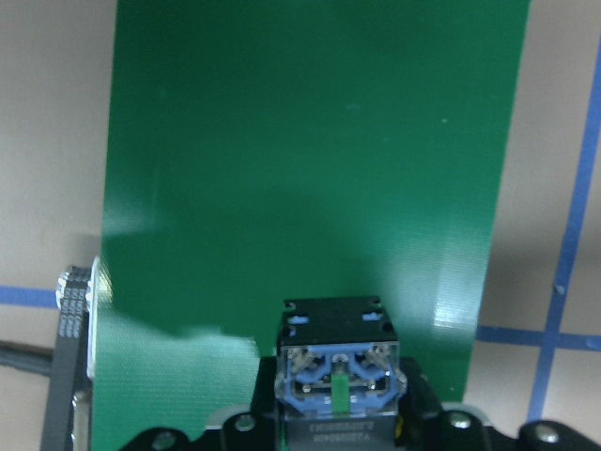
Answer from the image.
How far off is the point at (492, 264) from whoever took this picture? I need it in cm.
25.4 centimeters
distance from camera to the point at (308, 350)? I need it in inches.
4.9 inches
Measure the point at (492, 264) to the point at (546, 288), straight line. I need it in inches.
1.5 inches
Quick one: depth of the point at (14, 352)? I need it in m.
0.227 meters
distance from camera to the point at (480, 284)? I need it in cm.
17.5 centimeters
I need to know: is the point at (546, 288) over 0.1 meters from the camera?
yes
